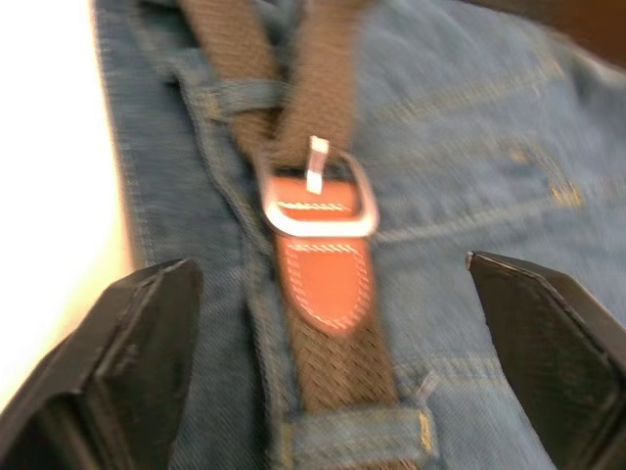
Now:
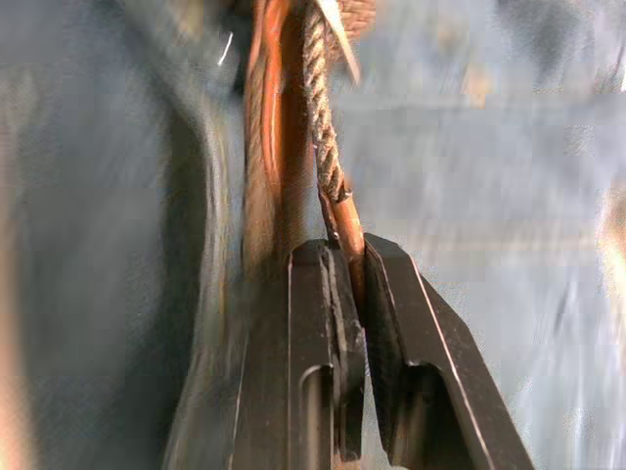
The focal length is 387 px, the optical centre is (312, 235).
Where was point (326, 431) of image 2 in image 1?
on the gripper
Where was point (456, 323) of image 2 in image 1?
on the gripper
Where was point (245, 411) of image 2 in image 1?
on the gripper
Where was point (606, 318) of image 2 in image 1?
out of view
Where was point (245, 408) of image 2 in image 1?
on the gripper
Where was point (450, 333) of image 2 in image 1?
on the gripper
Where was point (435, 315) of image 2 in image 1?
on the gripper
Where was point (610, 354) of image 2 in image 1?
out of view
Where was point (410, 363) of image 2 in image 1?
on the gripper
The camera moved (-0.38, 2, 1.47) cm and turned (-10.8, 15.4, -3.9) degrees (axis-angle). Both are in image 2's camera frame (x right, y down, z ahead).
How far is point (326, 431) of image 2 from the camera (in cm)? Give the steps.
Match in image 1: it moves with the camera, so can't triangulate
Depth ≈ 5.8 cm
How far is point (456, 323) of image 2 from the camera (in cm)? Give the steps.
Match in image 1: it moves with the camera, so can't triangulate
Depth ≈ 6.6 cm
